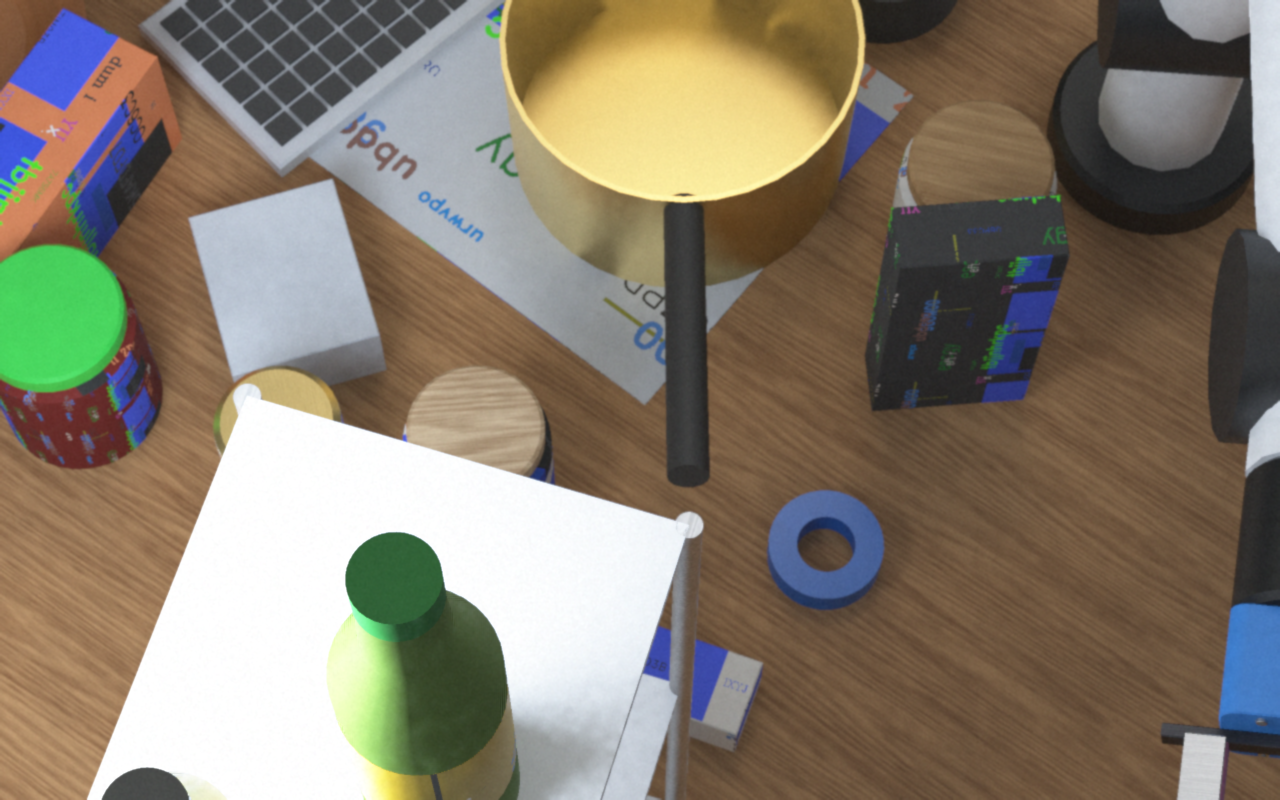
[request] Which is closer: the jar at (x=73, y=359), the bottle at (x=419, y=681)?
[reply] the bottle
[request] Report the point-to-point distance between the bottle at (x=419, y=681) and the pot at (x=676, y=134). Use meters.
[reply] approximately 0.80 m
[request] Depth-wise, which is further back, point (x=237, y=454) or point (x=1040, y=309)?
[reply] point (x=1040, y=309)
[request] From this vantage point, how far off is the pot at (x=676, y=134) (meters)?
[reply] approximately 1.67 m
[request] What's the distance to point (x=33, y=735) from the camera position (meters)?
[reply] approximately 1.53 m
[request] Give me the depth of point (x=1147, y=732). Use meters.
[reply] approximately 1.54 m
